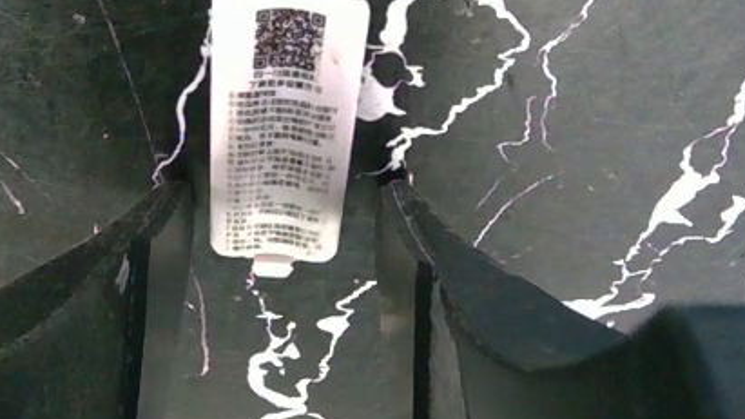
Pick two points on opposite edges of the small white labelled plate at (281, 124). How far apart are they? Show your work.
Real size ≈ 2.4 cm
Opposite edges: (210, 123), (353, 135)
Apparent size = √((353 − 210)² + (135 − 123)²) = 144 px
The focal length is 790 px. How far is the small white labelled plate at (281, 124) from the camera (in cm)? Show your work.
Distance from the camera = focal length × real size / apparent size = 790 × 2.4 / 144 = 13.2 cm
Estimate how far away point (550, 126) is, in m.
0.138
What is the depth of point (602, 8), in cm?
12.2
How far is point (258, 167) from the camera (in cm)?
14.0
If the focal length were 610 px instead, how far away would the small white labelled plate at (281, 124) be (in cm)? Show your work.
Distance from the camera = focal length × real size / apparent size = 610 × 2.4 / 144 = 10.2 cm
